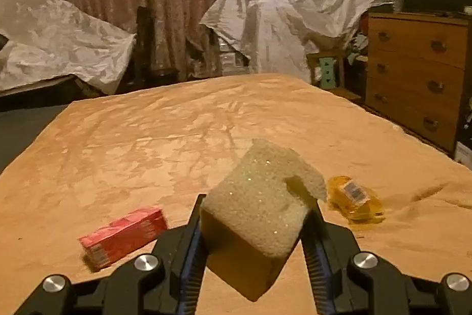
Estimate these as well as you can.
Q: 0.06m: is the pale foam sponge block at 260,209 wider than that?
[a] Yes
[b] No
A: b
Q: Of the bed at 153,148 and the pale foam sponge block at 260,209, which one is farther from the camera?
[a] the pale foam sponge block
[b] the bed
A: b
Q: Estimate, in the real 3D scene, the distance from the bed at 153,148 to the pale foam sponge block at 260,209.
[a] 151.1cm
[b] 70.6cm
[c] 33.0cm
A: b
